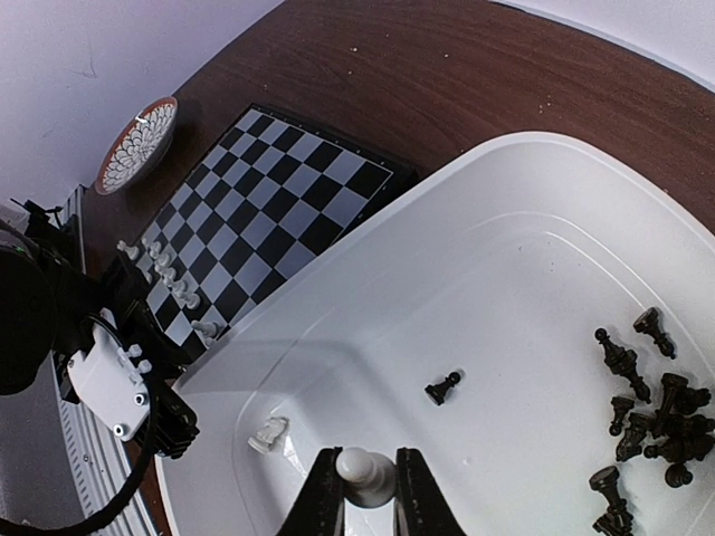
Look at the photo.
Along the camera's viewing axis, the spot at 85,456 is 331 millimeters out.
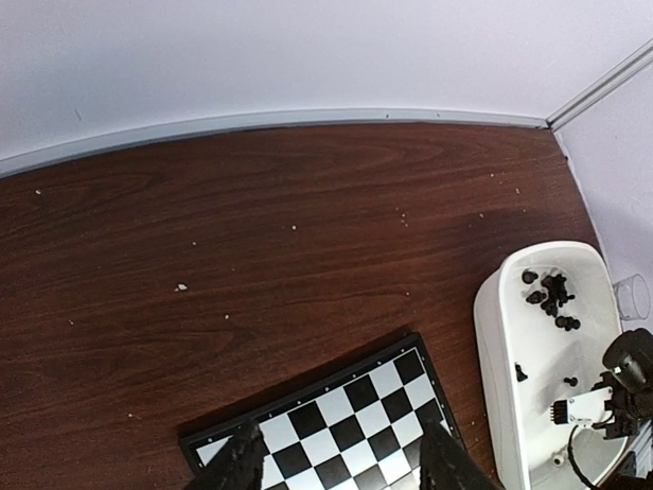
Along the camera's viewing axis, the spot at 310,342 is 364 millimeters out.
